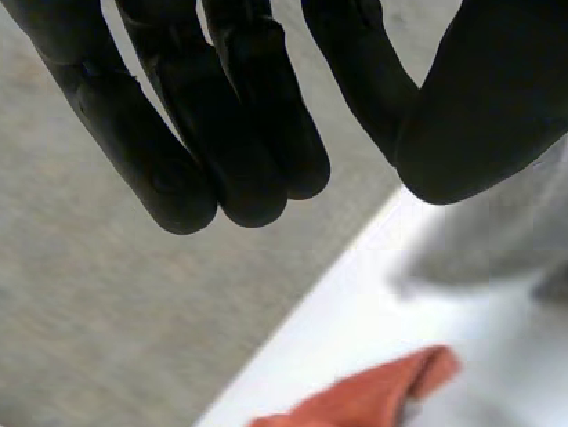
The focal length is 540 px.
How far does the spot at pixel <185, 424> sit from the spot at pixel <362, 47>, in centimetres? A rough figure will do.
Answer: 63
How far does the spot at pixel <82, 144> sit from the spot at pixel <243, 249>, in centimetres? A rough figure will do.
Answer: 22
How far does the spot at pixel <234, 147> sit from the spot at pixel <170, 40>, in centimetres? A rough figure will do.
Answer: 3
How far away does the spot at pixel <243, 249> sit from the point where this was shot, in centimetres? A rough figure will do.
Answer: 66
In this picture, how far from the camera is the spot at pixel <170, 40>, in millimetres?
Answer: 128
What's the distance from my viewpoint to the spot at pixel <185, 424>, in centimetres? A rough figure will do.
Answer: 67
